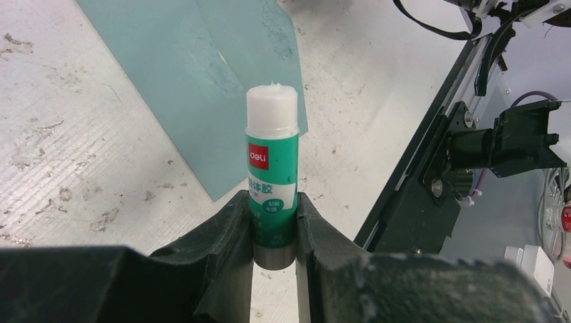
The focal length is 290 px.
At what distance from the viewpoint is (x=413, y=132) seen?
1.454 ft

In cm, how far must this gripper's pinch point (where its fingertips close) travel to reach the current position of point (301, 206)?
3.4

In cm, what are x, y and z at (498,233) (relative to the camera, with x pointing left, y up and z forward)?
(-43.7, -14.0, 58.6)

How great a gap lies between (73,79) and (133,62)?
0.045 metres

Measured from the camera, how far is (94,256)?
33mm

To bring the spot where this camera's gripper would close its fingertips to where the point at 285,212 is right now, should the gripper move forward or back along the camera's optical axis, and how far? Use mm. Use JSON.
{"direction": "back", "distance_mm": 38}

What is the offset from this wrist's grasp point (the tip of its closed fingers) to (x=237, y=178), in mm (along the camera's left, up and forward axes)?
(39, 4, 130)

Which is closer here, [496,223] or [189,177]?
[189,177]

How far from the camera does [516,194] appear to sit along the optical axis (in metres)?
0.642

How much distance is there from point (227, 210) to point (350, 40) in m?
0.337

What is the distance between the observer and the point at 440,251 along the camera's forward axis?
460mm

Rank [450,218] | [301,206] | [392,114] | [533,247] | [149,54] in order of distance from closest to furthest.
[301,206] < [149,54] < [392,114] < [450,218] < [533,247]

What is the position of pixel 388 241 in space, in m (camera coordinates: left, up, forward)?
(-0.143, -0.105, 0.396)

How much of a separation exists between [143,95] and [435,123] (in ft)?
1.437

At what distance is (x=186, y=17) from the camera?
260mm

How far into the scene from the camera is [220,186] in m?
0.270

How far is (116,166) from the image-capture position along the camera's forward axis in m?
0.226

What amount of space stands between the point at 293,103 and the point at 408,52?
42.5 centimetres

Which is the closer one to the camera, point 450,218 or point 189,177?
point 189,177

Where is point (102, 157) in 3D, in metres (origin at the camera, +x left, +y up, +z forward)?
(0.139, 0.006, 0.221)

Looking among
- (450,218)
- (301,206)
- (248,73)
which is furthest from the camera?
(450,218)

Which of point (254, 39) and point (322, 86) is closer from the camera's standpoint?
point (254, 39)

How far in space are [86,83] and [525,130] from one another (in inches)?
19.12

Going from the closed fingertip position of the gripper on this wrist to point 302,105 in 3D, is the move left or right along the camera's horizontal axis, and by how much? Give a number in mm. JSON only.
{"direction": "right", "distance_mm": 26}

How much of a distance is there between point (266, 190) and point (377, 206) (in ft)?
1.055

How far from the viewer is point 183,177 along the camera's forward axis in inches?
9.99

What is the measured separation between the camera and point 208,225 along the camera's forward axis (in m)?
0.097
